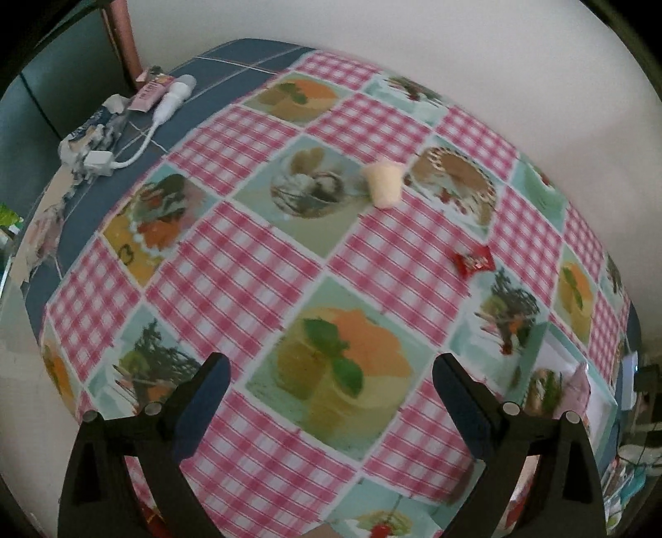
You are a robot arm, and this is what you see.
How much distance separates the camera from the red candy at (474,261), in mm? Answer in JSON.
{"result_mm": 215}
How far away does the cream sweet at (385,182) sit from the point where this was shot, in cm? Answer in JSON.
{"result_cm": 21.4}
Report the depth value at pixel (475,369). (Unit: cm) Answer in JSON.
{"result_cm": 20.0}
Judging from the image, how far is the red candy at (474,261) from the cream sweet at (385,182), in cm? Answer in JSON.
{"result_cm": 11.2}
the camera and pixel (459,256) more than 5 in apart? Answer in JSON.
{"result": true}
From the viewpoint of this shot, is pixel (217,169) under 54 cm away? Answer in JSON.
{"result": true}
